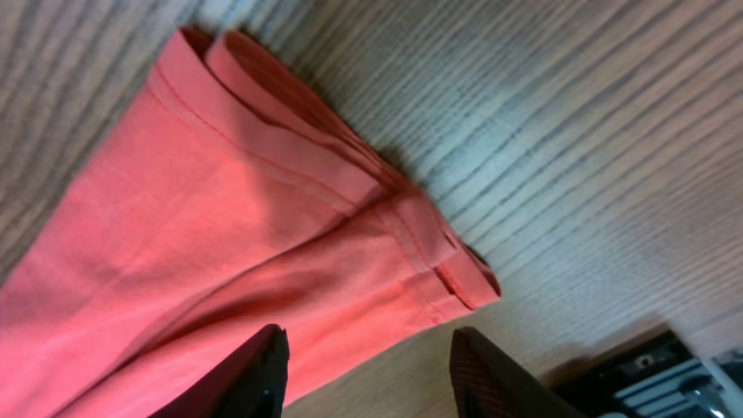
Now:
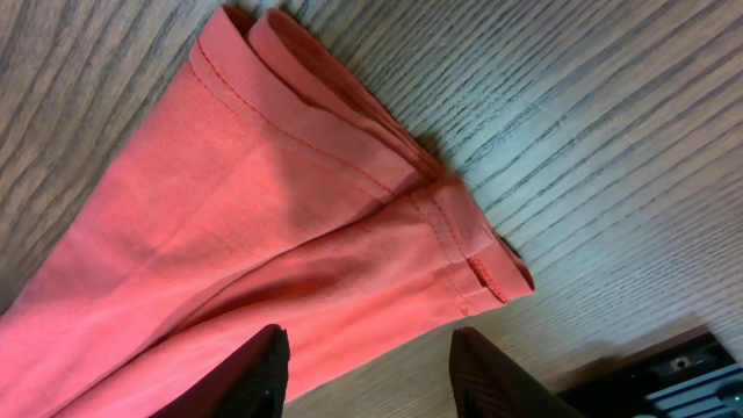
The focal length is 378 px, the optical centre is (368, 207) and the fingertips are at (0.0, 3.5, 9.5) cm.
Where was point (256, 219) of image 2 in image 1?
[222, 236]
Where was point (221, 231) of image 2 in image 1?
[187, 249]
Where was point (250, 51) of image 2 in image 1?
[207, 73]
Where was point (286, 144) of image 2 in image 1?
[248, 162]
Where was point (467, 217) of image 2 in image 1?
[428, 228]
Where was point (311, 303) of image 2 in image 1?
[281, 318]
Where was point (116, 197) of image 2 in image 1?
[77, 219]
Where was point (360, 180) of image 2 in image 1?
[324, 195]
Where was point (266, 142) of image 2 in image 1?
[228, 160]
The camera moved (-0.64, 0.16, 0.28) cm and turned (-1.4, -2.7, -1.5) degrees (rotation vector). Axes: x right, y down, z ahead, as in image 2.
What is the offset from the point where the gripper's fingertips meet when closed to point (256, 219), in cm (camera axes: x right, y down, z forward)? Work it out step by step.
Same point in image 1: (222, 236)
Lens distortion: small
Without the rotation = (222, 236) rotated by (1.4, 2.7, 1.5) degrees = (242, 223)
Disparity in x = 242 - 256 = -14 px
Pixels from centre = 242 - 368 = -126 px
Depth = (focal length * move right - pixels from centre * move ahead) / disparity = (378 * (-0.64) - (-126) * 0.28) / (-14) = (-241.92 - (-35.28)) / (-14) = -206.64 / (-14) = 14.8 cm
Right of the camera = (x - centre x) * depth / focal length = (256 - 368) * 14.8 / 378 = -4.4 cm
Down from the camera = (y - centre y) * depth / focal length = (219 - 207) * 14.8 / 378 = 0.5 cm
Offset = (right, down, depth) - fingertips = (-4.4, 0.5, 14.8) - (0.0, 3.5, 9.5) = (-4.4, -3.0, 5.3) cm
Between the fingers? no
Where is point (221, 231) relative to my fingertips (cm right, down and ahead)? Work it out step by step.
Same point in image 1: (187, 249)
Lens distortion: small
Without the rotation = (187, 249) rotated by (1.4, 2.7, 1.5) degrees = (208, 234)
Disparity in x = 208 - 221 = -13 px
Pixels from centre = 208 - 368 = -160 px
Depth = (focal length * move right - pixels from centre * move ahead) / disparity = (378 * (-0.64) - (-160) * 0.28) / (-13) = (-241.92 - (-44.8)) / (-13) = -197.12 / (-13) = 15.2 cm
Right of the camera = (x - centre x) * depth / focal length = (221 - 368) * 15.2 / 378 = -5.9 cm
Down from the camera = (y - centre y) * depth / focal length = (231 - 207) * 15.2 / 378 = 1.0 cm
Offset = (right, down, depth) - fingertips = (-5.9, 1.0, 15.2) - (0.0, 3.5, 9.5) = (-5.9, -2.5, 5.7) cm
Between the fingers? no
